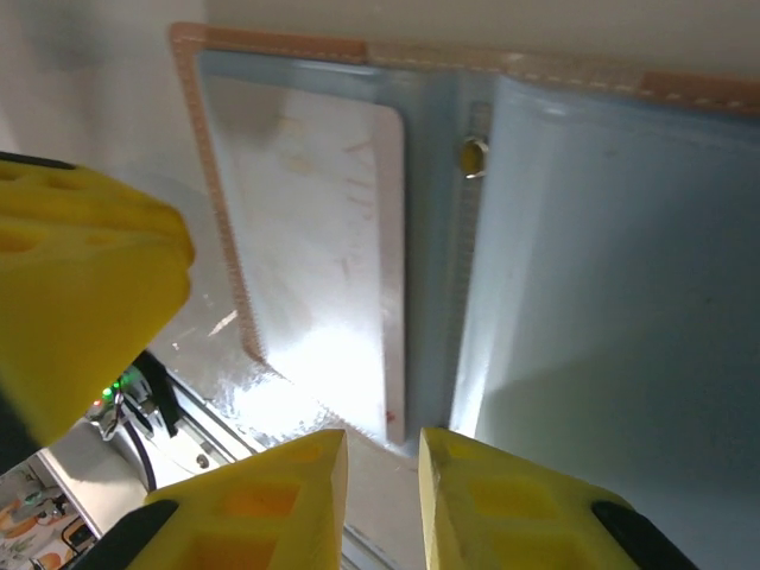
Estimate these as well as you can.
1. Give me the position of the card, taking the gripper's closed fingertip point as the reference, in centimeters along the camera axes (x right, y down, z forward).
(-1.4, -3.9, 1.6)
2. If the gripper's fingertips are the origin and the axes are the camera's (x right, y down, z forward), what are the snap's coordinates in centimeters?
(1.4, -5.4, -2.0)
